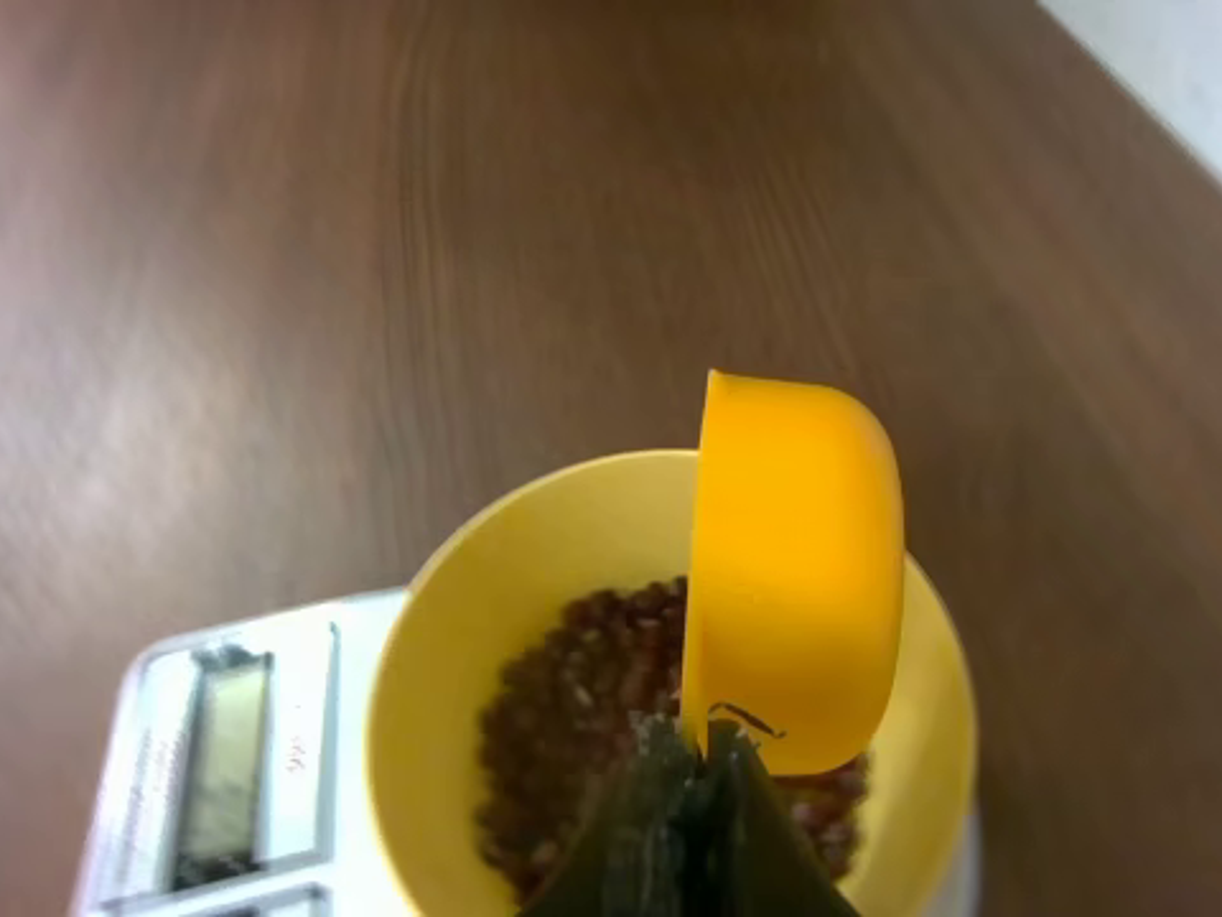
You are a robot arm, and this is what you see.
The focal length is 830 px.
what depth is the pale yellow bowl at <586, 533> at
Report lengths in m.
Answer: Approx. 0.208 meters
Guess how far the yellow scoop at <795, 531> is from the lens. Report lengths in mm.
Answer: Approx. 109 millimeters
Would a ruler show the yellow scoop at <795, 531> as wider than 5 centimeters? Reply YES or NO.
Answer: NO
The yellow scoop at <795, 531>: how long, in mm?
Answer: Approx. 56 millimeters
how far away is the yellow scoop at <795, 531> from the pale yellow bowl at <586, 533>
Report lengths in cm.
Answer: Approx. 10.8 centimeters
